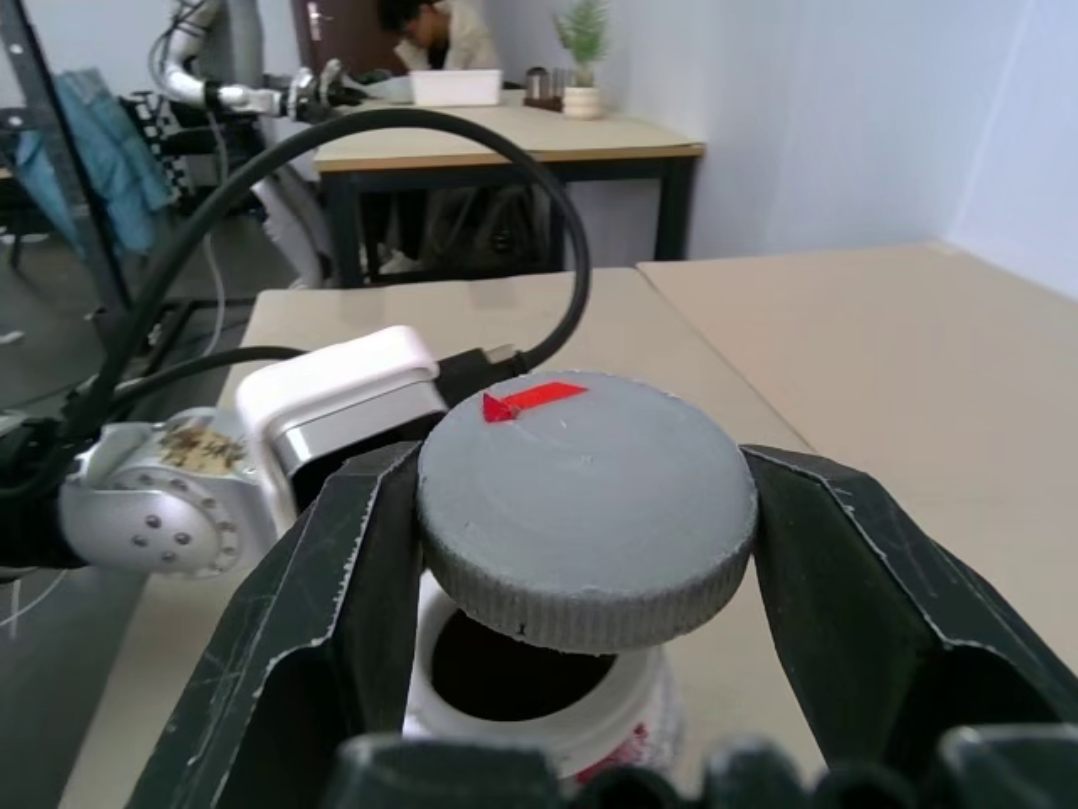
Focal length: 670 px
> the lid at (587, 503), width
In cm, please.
4.4 centimetres.
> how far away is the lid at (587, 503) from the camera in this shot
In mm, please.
88 millimetres.
